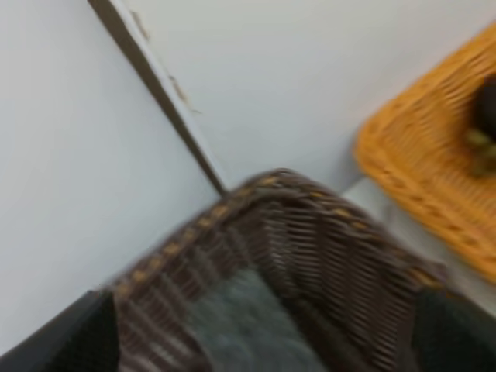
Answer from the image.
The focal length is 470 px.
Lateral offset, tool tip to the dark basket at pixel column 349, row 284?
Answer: right: 5.5 cm
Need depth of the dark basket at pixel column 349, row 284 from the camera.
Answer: about 27.9 cm
